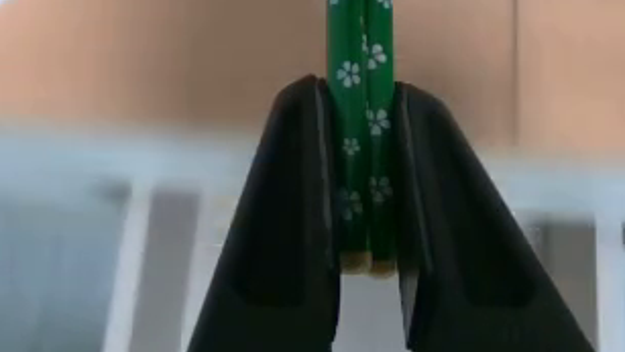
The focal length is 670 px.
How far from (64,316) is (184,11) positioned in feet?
2.847

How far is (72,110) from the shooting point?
232 millimetres

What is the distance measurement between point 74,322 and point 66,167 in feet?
2.349

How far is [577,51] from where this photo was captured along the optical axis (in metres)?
0.224

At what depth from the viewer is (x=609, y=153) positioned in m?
0.219

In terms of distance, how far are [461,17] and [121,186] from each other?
247 mm

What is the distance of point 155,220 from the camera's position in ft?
1.647

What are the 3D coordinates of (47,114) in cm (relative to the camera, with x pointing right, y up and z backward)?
(-9.3, 2.2, -23.2)

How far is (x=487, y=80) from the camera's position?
0.734ft

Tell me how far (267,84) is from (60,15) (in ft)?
0.275

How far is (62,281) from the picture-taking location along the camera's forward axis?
1006 millimetres

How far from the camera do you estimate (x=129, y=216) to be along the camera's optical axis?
486 mm

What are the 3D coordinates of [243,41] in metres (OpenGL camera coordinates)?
(-0.025, 0.048, -0.234)

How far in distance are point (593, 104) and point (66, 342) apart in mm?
938

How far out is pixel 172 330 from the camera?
556mm

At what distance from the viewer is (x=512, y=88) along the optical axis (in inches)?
8.77

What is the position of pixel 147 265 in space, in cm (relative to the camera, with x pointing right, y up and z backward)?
(-12.0, -6.4, -48.7)

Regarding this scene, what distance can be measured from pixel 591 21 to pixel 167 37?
14.9cm
